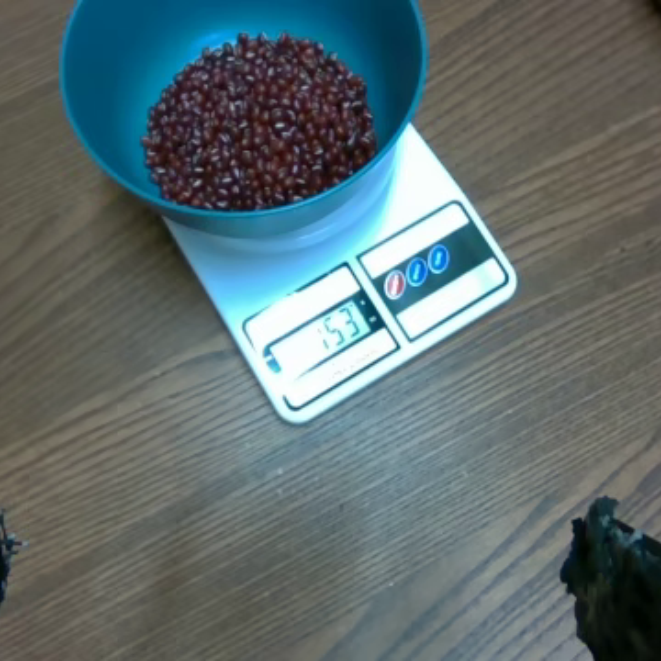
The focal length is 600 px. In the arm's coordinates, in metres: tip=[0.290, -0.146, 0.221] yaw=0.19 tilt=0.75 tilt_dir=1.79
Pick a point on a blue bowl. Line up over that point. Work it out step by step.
Blue bowl: at (133, 37)
Going straight down, the gripper lands at: (304, 522)
Error right in the image: about -0.089 m
Error up in the image: about 0.239 m
Image right, in the arm's axes = (cos(yaw), sin(yaw)) = (cos(0.19), sin(0.19)) = (0.982, 0.189)
Image up, in the arm's axes = (-sin(yaw), cos(yaw)) = (-0.189, 0.982)
Move = error right * image right + error up * image up = -0.089 * (0.982, 0.189) + 0.239 * (-0.189, 0.982) = (-0.133, 0.218) m
Target = tip + move = (0.290, -0.146) + (-0.133, 0.218) = (0.157, 0.072) m
Distance to move = sqrt((-0.133)^2 + 0.218^2) = 0.255 m
Already lined up (within 0.02 m)? 0.255 >= 0.02, so no
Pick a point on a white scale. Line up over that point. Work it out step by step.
White scale: at (340, 294)
Going straight down, the gripper lands at: (304, 522)
Error right in the image: about 0.019 m
Error up in the image: about 0.119 m
Image right, in the arm's axes = (cos(yaw), sin(yaw)) = (cos(0.19), sin(0.19)) = (0.982, 0.189)
Image up, in the arm's axes = (-sin(yaw), cos(yaw)) = (-0.189, 0.982)
Move = error right * image right + error up * image up = 0.019 * (0.982, 0.189) + 0.119 * (-0.189, 0.982) = (-0.004, 0.120) m
Target = tip + move = (0.290, -0.146) + (-0.004, 0.120) = (0.286, -0.026) m
Distance to move = sqrt((-0.004)^2 + 0.120^2) = 0.120 m
Already lined up (within 0.02 m)? 0.120 >= 0.02, so no
